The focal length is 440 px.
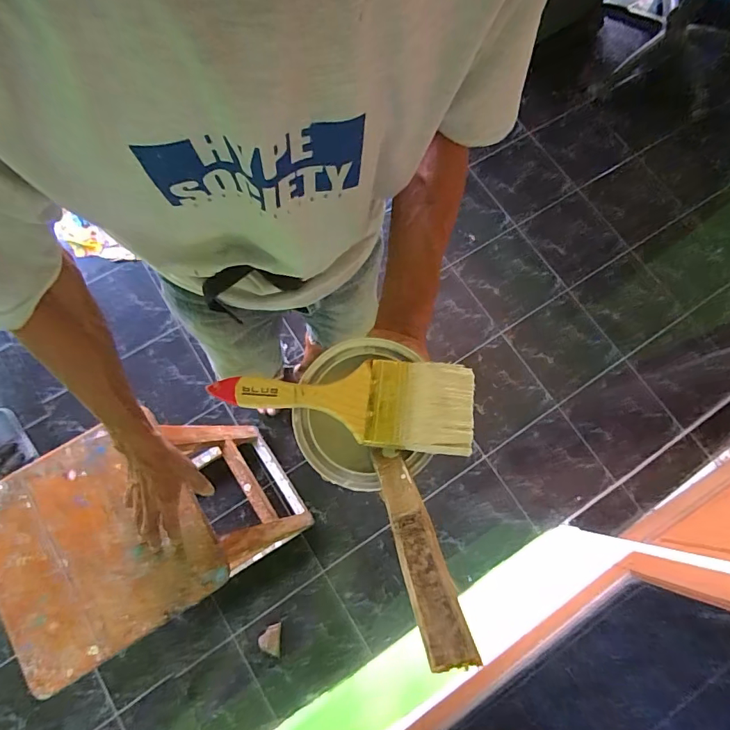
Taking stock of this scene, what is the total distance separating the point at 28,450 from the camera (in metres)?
1.37

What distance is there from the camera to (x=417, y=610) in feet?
0.66

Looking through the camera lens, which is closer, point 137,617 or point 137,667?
point 137,617

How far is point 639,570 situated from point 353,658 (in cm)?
78.7

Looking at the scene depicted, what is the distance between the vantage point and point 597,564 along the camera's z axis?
119.0 centimetres

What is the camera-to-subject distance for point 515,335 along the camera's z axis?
1.53 meters

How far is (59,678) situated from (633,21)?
2870 mm

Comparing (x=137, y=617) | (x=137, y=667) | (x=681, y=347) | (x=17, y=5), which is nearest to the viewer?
(x=17, y=5)

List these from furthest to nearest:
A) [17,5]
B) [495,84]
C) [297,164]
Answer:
1. [495,84]
2. [297,164]
3. [17,5]

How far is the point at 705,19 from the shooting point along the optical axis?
1.85 m

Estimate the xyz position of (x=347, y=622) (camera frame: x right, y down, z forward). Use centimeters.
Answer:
(-4.9, 73.8, 125.1)

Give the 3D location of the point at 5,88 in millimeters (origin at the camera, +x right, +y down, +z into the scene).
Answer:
(-166, -127, 201)

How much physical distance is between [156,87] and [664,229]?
2290mm

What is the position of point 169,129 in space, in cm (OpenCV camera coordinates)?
(-10.8, -13.0, 24.2)

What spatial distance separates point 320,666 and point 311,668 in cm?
3.0

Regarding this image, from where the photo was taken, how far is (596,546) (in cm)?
120.9

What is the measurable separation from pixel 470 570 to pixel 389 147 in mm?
1260

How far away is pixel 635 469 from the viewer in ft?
4.57

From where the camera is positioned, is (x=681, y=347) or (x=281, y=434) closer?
(x=281, y=434)

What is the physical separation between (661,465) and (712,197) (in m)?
1.33

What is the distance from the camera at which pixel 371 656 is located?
3.971 ft

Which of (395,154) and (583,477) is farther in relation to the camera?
(583,477)

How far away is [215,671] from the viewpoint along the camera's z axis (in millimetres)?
1382
